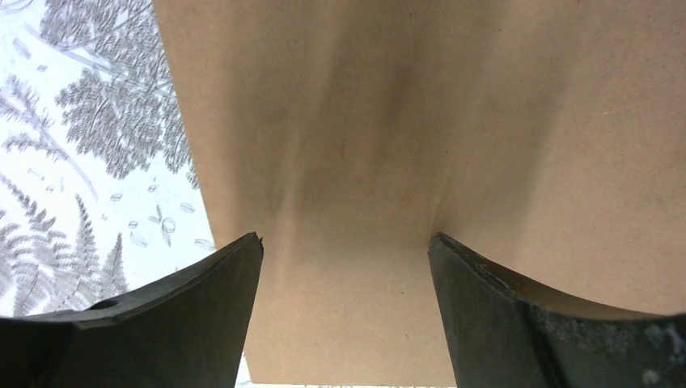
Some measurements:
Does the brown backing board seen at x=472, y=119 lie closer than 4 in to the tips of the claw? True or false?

true

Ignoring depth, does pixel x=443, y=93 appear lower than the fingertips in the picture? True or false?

false

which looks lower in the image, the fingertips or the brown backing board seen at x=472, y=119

the fingertips

